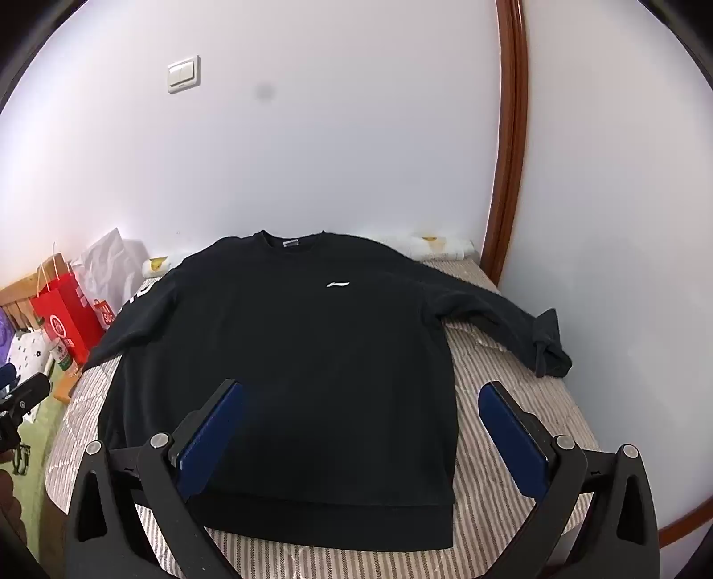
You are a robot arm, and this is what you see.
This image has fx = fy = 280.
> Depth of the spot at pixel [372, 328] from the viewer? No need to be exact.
447 mm.
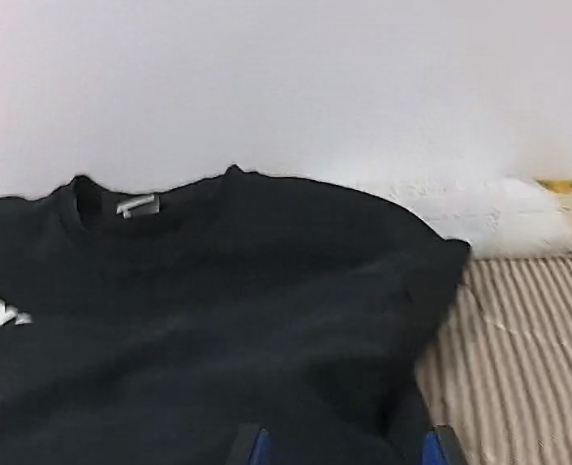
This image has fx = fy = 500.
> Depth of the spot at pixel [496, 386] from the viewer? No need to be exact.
249 mm.
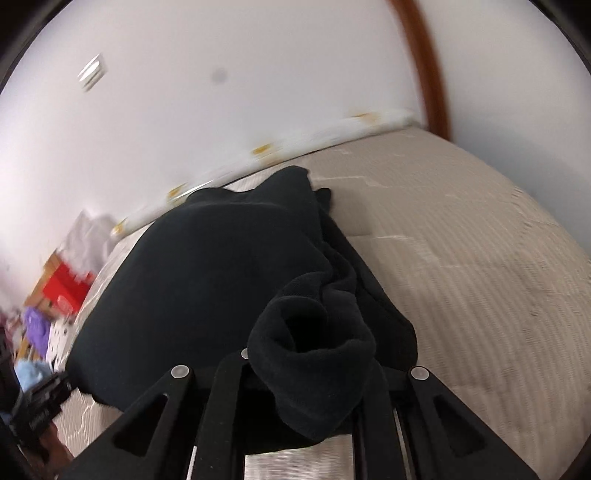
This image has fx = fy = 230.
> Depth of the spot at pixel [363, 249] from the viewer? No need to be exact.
237 mm.
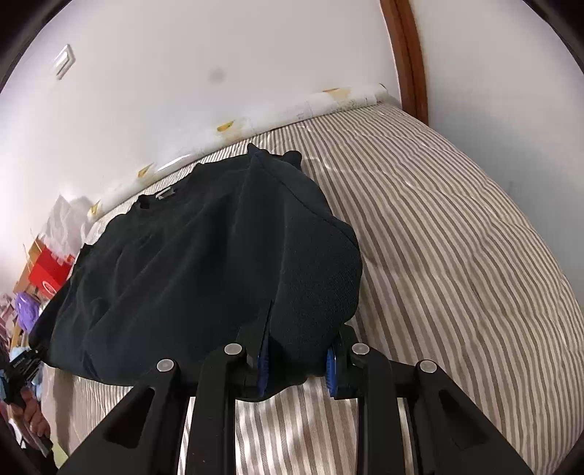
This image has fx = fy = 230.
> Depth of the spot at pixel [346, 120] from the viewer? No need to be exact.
389 mm.
